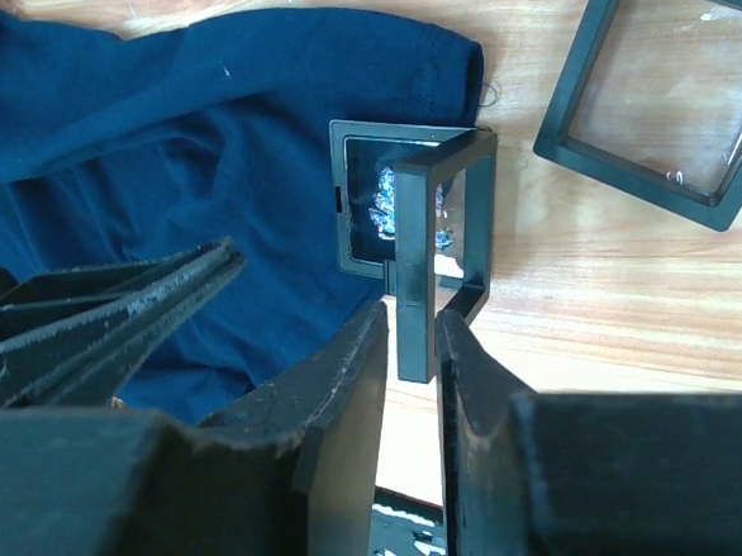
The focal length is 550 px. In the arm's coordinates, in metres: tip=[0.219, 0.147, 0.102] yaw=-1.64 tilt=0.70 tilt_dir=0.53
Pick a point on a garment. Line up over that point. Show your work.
Garment: at (103, 150)
Spot straight below the gripper: (424, 302)
Error right in the image ≈ -0.235 m
Error up in the image ≈ 0.025 m
Image right, in the arm's axes = (cos(yaw), sin(yaw)) = (cos(-1.64), sin(-1.64)) = (-0.069, -0.998)
Image up, in the arm's axes = (-sin(yaw), cos(yaw)) = (0.998, -0.069)
Move = error right * image right + error up * image up = -0.235 * (-0.069, -0.998) + 0.025 * (0.998, -0.069) = (0.041, 0.233) m
New position = tip + move = (0.219, 0.147) + (0.041, 0.233) = (0.260, 0.380) m
Length of the move = sqrt(0.041^2 + 0.233^2) = 0.237 m
Lined up before moving (within 0.02 m)? 0.237 >= 0.02, so no
